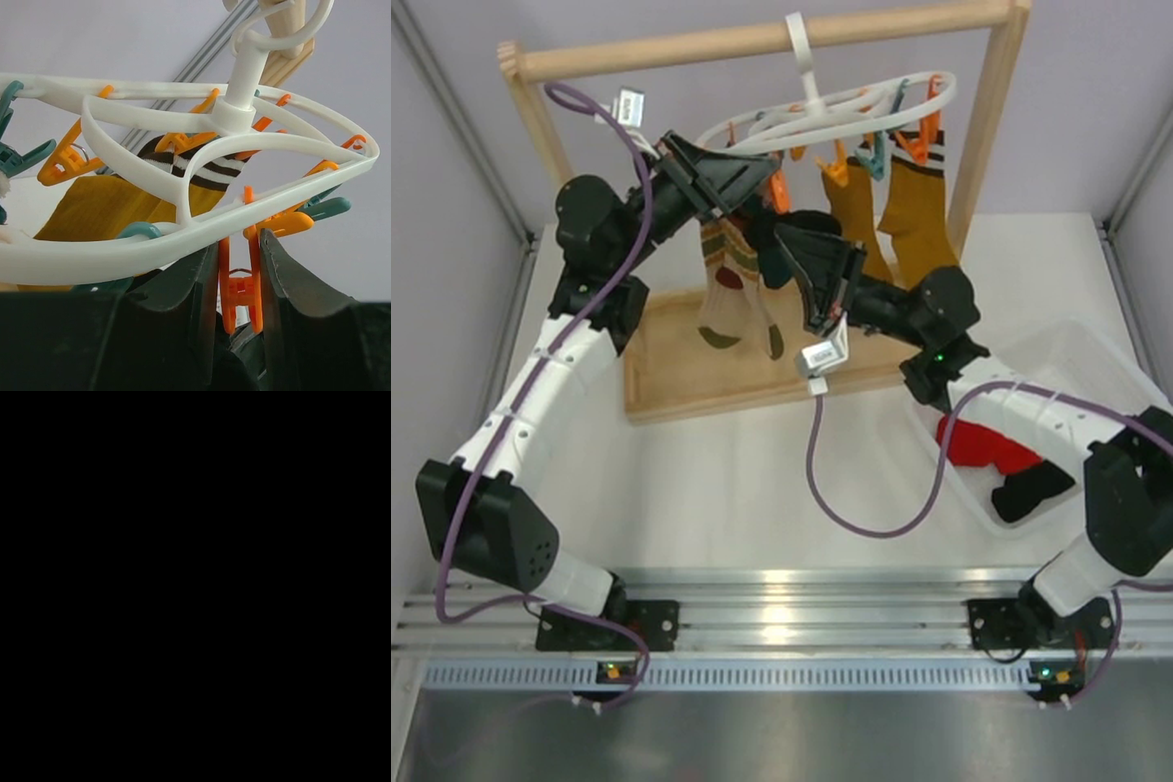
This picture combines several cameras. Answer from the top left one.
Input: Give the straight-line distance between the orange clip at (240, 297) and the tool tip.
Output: Roughly 3 cm
